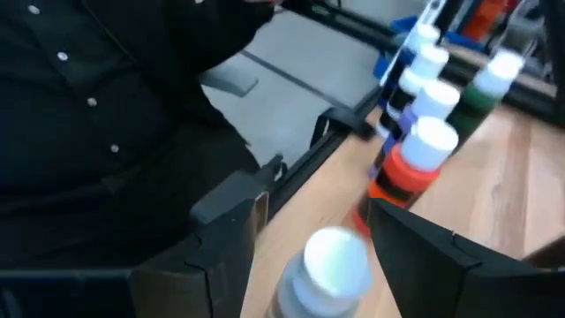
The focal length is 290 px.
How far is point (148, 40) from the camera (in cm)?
47.8
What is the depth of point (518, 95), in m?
0.410
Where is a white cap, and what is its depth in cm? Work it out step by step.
Location: (428, 145)
Endpoints: (412, 166), (444, 122)
Apparent size = √((444 - 412)² + (166 - 122)²) = 54 px
Physical size ≈ 3.2 cm
Depth = focal length · physical size / apparent size = 290 · 3.2 / 54 = 17.2 cm
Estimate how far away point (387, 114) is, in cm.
29.9
